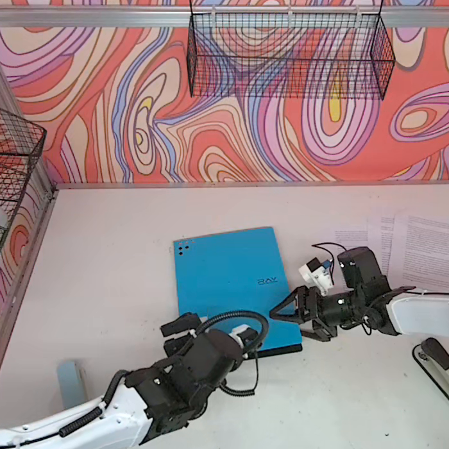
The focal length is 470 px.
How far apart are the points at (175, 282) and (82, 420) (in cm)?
53.6
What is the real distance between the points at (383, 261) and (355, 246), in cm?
7.4
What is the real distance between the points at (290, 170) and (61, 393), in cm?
76.2
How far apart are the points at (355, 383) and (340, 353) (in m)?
0.062
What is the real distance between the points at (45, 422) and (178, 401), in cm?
16.2
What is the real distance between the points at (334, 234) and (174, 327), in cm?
51.5
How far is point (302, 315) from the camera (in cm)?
83.7
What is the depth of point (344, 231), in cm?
113.9
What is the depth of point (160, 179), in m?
1.273
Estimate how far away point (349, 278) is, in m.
0.819
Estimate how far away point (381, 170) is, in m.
1.262
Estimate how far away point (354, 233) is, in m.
1.140
